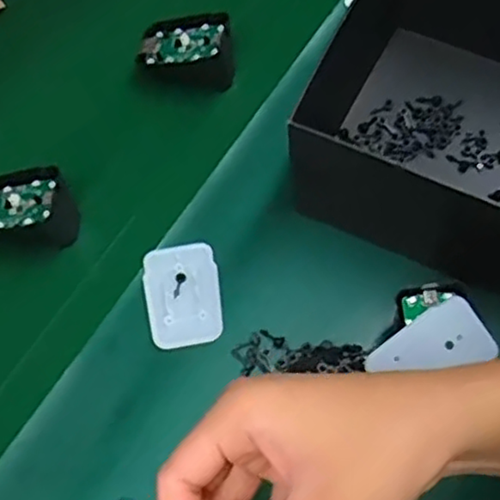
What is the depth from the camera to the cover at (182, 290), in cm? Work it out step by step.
Edges: (175, 246), (191, 346)
Physical size parallel to the image plane ≈ 6.3 cm
Apparent size = √((191 - 175)² + (346 - 246)²) = 101 px
Focal length ≈ 670 px
Distance = focal length × physical size / apparent size = 670 × 6.3 / 101 = 41.8 cm
